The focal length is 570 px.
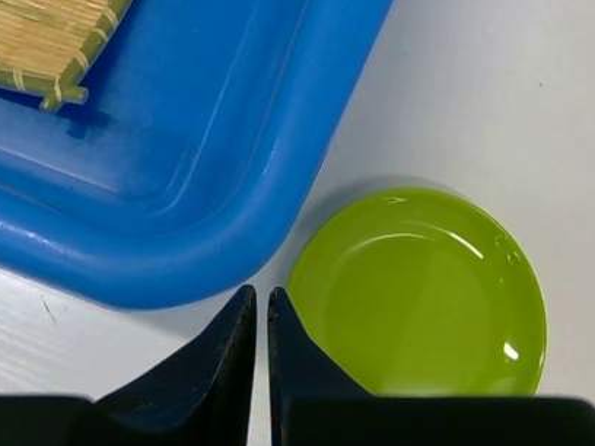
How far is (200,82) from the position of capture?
316 mm

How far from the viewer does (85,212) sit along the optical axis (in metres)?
0.30

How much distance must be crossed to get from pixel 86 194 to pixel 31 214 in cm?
14.5

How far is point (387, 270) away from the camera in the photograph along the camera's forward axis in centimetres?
32.5

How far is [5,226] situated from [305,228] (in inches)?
7.35

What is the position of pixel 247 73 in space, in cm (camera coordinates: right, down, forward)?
(-2.8, -8.3, 31.8)

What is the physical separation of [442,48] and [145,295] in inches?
10.57

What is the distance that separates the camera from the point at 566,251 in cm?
35.3

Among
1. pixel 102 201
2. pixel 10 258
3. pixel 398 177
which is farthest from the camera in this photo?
pixel 398 177

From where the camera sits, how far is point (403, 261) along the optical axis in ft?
1.07

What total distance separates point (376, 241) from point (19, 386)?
20.2cm

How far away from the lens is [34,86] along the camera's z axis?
0.28 m

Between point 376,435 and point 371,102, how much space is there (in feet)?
1.06

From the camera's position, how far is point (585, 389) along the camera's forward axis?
0.34 metres

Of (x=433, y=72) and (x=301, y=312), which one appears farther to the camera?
(x=433, y=72)

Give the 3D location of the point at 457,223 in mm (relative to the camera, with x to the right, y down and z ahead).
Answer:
(92, 0, 334)

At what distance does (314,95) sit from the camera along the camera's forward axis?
7.11 inches

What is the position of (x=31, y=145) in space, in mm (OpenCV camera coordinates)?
(-141, -41, 298)

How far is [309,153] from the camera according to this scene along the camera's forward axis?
0.18m

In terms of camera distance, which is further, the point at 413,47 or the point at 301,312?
the point at 413,47

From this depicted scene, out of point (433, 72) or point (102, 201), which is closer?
point (102, 201)

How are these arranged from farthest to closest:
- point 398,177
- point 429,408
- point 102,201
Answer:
point 398,177, point 102,201, point 429,408
